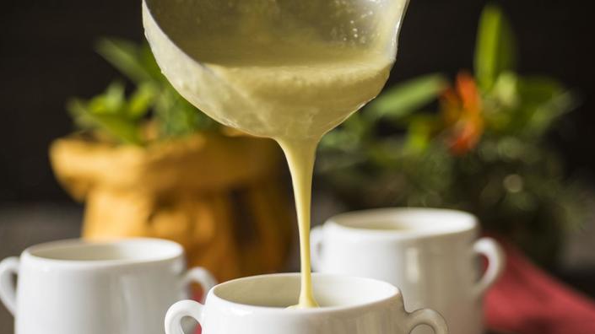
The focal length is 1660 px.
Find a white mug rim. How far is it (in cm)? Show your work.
Location: (301, 311)
Edge pixels: (205, 299), (401, 294)
Span in pixels = sqrt((401 - 205)^2 + (299 - 294)^2) = 196 px
Physical span: about 8.1 cm
Distance from the camera = focal length * physical span / span in pixels = 1660 * 8.1 / 196 = 68.6 cm
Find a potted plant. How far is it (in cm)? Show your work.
Location: (464, 148)
Edge pixels: (327, 135), (558, 155)
Span in pixels = sqrt((558 - 327)^2 + (155 - 135)^2) = 232 px
Physical span: about 13.5 cm
Distance from the camera = focal length * physical span / span in pixels = 1660 * 13.5 / 232 = 96.6 cm
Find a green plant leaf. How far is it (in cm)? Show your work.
Location: (405, 98)
Edge pixels: (365, 116), (446, 79)
Span in pixels = sqrt((446 - 365)^2 + (116 - 79)^2) = 89 px
Physical span: about 5.5 cm
Distance from the camera = focal length * physical span / span in pixels = 1660 * 5.5 / 89 = 102.6 cm
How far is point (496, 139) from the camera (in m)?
0.963
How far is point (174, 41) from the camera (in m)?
0.696
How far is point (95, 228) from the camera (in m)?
0.956
